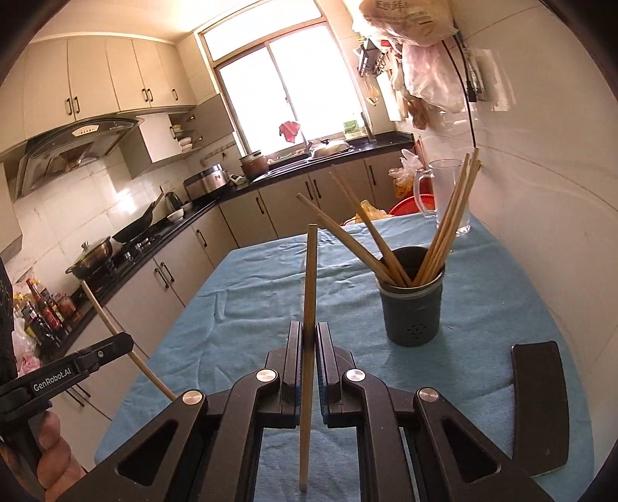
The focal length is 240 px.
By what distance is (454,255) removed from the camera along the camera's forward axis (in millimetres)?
373

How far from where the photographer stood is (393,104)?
47.52 inches

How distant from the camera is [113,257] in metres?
1.132

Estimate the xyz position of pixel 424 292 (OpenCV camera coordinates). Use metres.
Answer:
(0.119, 0.026, 0.213)

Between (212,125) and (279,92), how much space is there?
69.3cm

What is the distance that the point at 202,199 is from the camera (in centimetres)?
164.4

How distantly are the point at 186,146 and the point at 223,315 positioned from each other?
1.995 m

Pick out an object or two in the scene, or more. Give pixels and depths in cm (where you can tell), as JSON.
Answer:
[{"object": "crowded chopstick holder", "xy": [414, 305], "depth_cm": 22.5}, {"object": "range hood", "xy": [73, 155]}]

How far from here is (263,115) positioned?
5.931 ft

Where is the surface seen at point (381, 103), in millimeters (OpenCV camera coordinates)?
(595, -1260, 1435)

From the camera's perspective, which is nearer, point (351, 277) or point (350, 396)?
point (350, 396)

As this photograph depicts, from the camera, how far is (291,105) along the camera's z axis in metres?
1.699

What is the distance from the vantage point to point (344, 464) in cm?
16.9

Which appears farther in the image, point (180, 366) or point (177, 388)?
point (180, 366)

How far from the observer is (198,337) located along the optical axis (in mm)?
413

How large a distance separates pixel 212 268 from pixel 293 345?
1.546 m

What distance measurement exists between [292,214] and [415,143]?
0.947 m

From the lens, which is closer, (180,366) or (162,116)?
(180,366)
